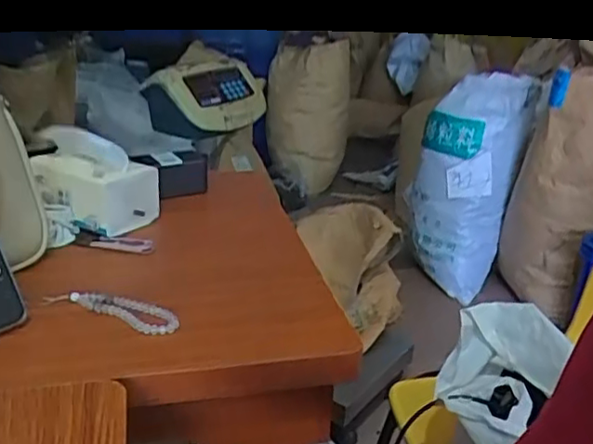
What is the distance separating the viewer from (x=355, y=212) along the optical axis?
4.572ft

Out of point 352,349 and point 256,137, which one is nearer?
point 352,349

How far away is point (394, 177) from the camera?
237.9cm

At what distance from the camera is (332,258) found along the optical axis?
1.37 metres

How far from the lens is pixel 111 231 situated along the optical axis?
0.70 m

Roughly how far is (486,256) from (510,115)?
385 mm

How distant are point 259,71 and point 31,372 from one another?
5.510 feet

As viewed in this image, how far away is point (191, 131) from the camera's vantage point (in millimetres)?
1211

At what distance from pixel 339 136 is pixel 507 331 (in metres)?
1.67

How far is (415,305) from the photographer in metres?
1.71

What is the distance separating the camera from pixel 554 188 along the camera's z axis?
59.85 inches

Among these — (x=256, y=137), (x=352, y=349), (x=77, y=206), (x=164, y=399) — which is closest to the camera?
(x=164, y=399)

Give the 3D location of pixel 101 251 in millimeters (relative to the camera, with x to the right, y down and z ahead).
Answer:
(-215, 32, 687)

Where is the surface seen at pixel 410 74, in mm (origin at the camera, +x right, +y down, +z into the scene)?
(484, -626, 2641)

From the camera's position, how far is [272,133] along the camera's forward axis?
2204mm

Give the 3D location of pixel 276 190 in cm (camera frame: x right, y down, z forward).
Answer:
(-7.0, -10.9, 216.6)

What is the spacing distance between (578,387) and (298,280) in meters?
0.33

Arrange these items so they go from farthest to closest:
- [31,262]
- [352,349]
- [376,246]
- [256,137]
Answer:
1. [256,137]
2. [376,246]
3. [31,262]
4. [352,349]

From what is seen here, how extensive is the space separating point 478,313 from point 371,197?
1666 millimetres

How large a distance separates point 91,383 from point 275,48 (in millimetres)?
1953

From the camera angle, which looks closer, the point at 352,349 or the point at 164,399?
the point at 164,399

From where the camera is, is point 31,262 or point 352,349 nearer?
point 352,349

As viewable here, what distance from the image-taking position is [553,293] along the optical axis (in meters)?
1.60
